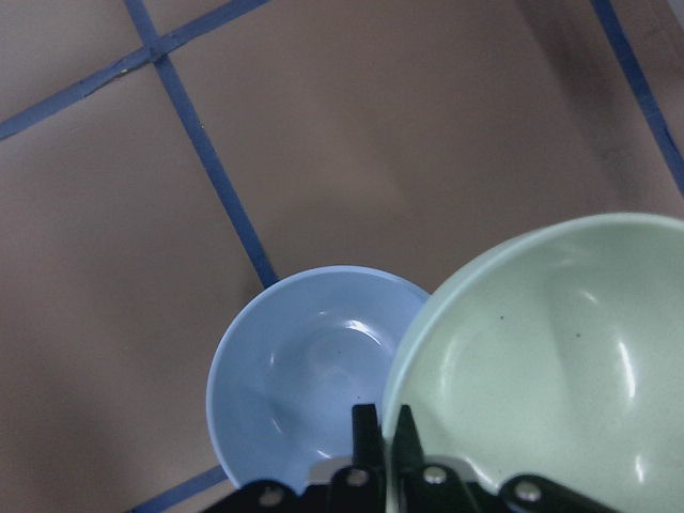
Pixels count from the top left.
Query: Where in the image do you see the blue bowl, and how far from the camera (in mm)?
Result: (310, 362), 281 mm
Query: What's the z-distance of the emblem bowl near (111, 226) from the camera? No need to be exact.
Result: No emblem bowl in view, so I can't say.
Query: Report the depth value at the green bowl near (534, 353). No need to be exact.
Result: around 179 mm
